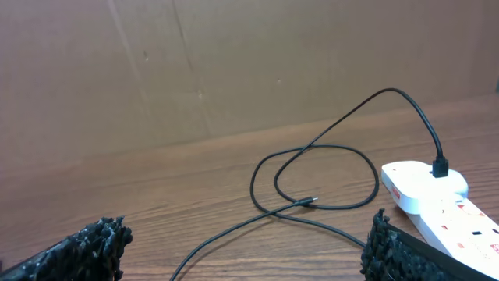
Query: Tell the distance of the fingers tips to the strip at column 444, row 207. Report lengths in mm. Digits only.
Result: 280
